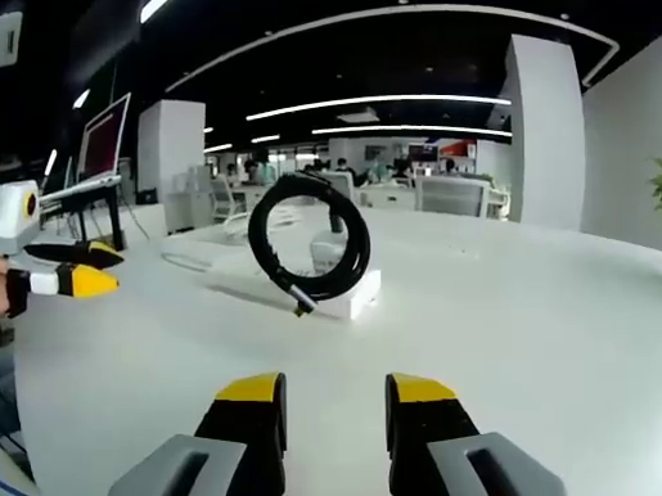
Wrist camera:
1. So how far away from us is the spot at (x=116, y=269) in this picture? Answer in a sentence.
From the lens, the spot at (x=116, y=269) is about 416 mm away.
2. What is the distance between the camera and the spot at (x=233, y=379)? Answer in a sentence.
From where the picture was taken, the spot at (x=233, y=379) is about 177 mm away.
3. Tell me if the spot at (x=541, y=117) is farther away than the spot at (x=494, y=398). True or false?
True
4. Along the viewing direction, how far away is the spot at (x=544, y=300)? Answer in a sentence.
The spot at (x=544, y=300) is at a depth of 308 mm.
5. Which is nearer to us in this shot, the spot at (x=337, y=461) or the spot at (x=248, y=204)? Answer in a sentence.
Of the spot at (x=337, y=461) and the spot at (x=248, y=204), the one in front from the camera's view is the spot at (x=337, y=461).
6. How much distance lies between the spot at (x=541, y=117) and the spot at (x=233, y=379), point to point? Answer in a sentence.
The vector from the spot at (x=541, y=117) to the spot at (x=233, y=379) has a length of 3409 mm.
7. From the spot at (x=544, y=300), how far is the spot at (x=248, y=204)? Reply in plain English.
Straight-line distance, the spot at (x=544, y=300) to the spot at (x=248, y=204): 3174 mm.
